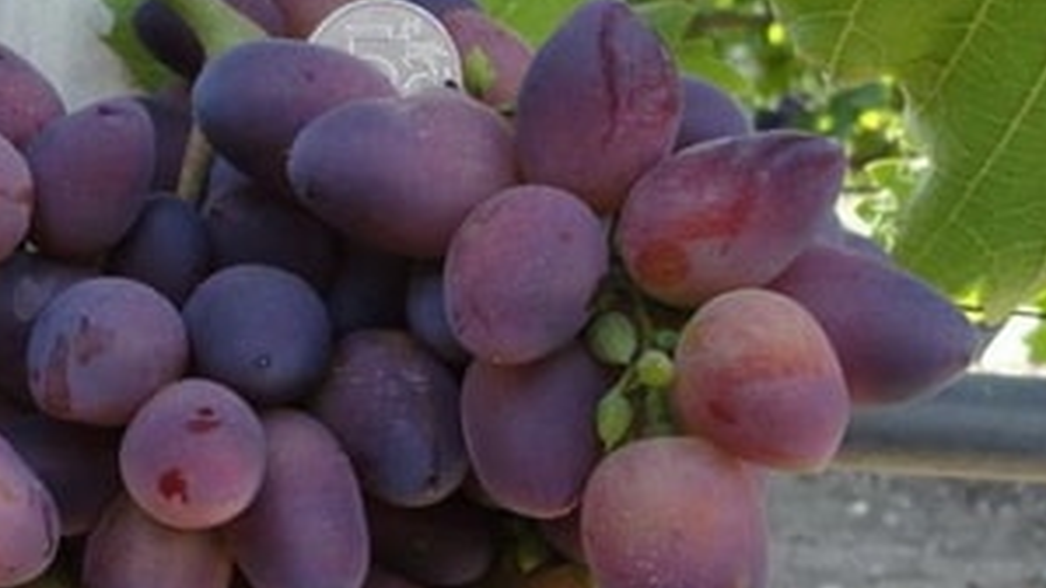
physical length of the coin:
2.5 cm
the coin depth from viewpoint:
54.2 cm
